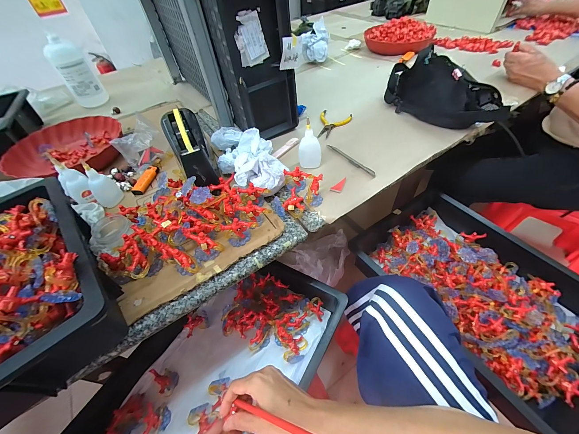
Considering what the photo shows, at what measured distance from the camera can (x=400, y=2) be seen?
1246mm

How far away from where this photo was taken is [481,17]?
1021mm

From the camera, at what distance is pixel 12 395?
0.796 feet

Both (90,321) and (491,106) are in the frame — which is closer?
(90,321)

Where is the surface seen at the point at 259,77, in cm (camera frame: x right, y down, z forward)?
(-6.1, -28.4, 50.4)

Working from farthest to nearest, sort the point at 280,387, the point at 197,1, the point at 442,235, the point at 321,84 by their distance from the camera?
the point at 321,84 → the point at 442,235 → the point at 197,1 → the point at 280,387

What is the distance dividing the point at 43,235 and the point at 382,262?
0.66m

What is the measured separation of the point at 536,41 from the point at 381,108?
76.3 cm

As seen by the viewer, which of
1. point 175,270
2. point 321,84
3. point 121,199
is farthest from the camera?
point 321,84

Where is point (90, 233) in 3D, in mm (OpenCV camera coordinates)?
(-320, 26, 397)

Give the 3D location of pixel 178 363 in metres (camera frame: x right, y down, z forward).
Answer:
(-0.240, 0.317, 0.536)

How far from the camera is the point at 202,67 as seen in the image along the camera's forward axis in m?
0.52

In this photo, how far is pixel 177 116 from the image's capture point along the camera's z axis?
45.2 centimetres

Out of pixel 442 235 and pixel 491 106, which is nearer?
pixel 491 106

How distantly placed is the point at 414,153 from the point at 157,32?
889 mm

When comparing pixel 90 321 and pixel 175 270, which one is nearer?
pixel 90 321

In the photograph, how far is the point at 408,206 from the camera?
683mm

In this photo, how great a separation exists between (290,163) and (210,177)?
0.583 ft

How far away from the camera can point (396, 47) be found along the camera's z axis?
0.88 meters

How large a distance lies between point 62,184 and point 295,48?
513 millimetres

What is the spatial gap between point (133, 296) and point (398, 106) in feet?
2.31

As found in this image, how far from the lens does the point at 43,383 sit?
264mm

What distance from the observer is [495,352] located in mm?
453
